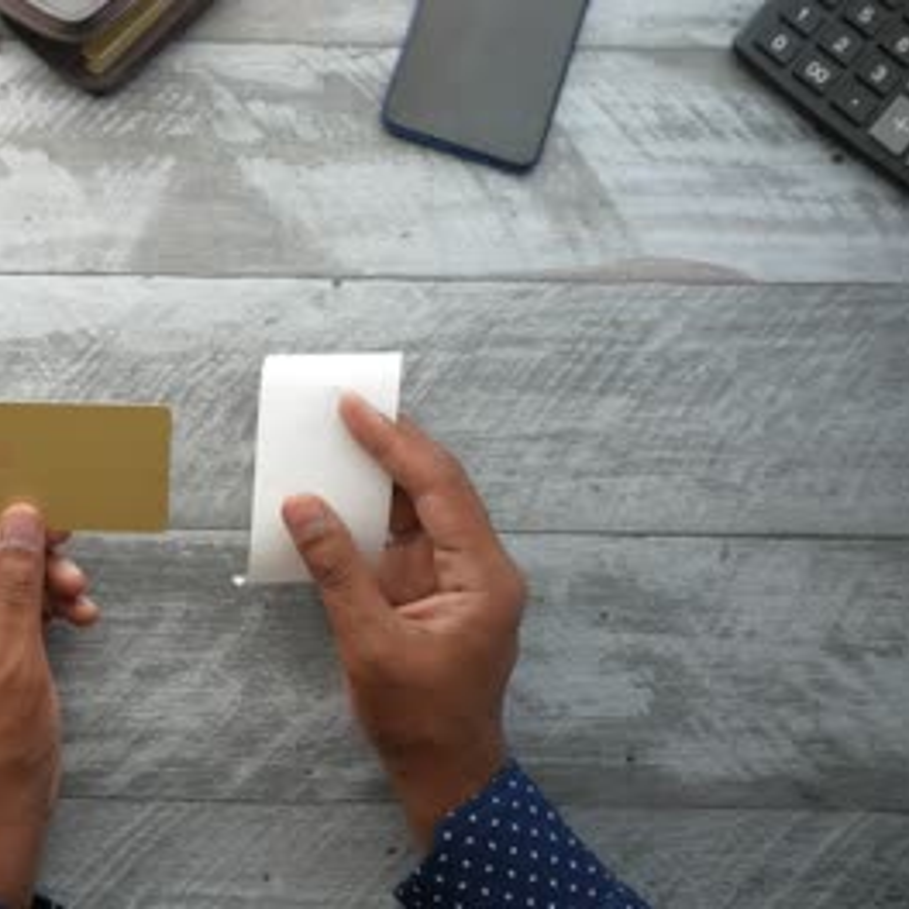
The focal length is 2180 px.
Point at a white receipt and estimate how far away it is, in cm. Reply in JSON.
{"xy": [318, 456], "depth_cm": 90.8}
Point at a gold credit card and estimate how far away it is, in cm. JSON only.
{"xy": [70, 463], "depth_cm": 89.2}
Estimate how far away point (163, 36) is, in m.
0.966
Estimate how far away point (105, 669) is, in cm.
94.7
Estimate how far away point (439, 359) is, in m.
0.959
